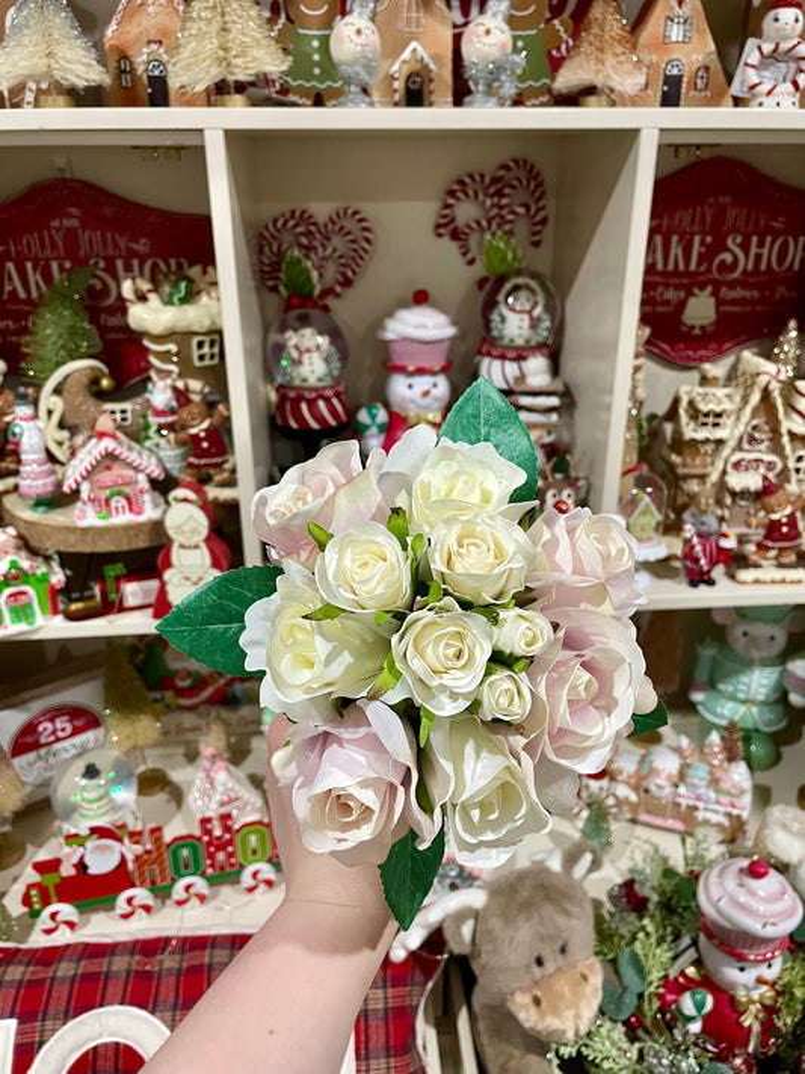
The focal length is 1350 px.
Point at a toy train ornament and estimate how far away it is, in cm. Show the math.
Location: (150, 867)
Endpoints: (26, 888), (274, 849)
Apparent span = √((274 − 26)² + (888 − 849)²) = 251 px
Real span ≈ 24.9 cm
Depth = focal length × real span ÷ apparent span = 1350 × 24.9 ÷ 251 = 133.9 cm
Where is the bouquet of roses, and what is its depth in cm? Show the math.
Location: (428, 642)
Endpoints: (410, 919), (414, 429)
Apparent span = √((414 − 410)² + (919 − 429)²) = 490 px
Real span ≈ 29.5 cm
Depth = focal length × real span ÷ apparent span = 1350 × 29.5 ÷ 490 = 81.3 cm
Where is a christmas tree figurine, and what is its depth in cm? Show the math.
Location: (132, 716)
Endpoints: (111, 645), (153, 793)
Apparent span = √((153 − 111)² + (793 − 645)²) = 154 px
Real span ≈ 16.2 cm
Depth = focal length × real span ÷ apparent span = 1350 × 16.2 ÷ 154 = 142.0 cm
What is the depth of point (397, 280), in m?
1.397
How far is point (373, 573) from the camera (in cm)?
78.9
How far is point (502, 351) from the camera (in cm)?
131.3
